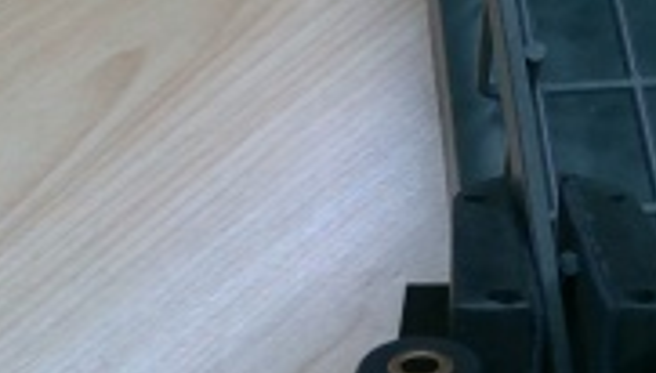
(1) Judging from the image, how far is the spot at pixel [299, 338] from the spot at pixel [639, 66] in cm?
Solution: 10.7
(2) Which has the larger distance to the camera, the spot at pixel [103, 30] or the spot at pixel [375, 334]?
Solution: spot at pixel [103, 30]
(3) Estimate the true distance between the spot at pixel [266, 48] and the spot at pixel [103, 30]. Give it in cm.
Solution: 4.4
(4) I'd like the distance from the camera to the spot at pixel [222, 367]. Give it in cm.
Solution: 18.6
(5) Is the spot at pixel [56, 117] at less than 10 centimetres from the camera? Yes or no?
Solution: no
